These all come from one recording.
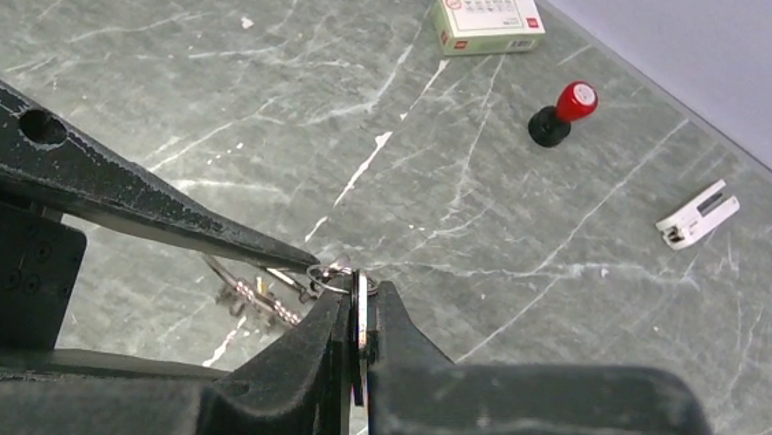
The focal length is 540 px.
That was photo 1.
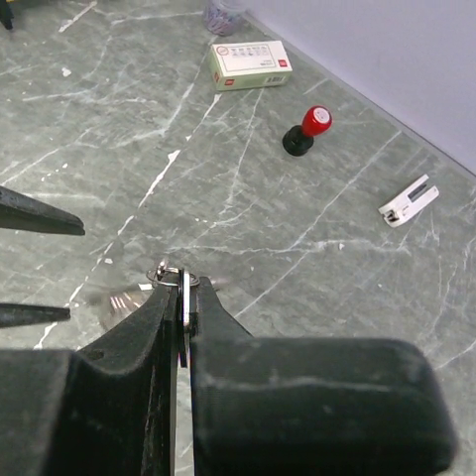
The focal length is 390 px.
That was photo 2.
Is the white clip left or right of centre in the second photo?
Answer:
right
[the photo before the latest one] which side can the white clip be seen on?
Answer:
right
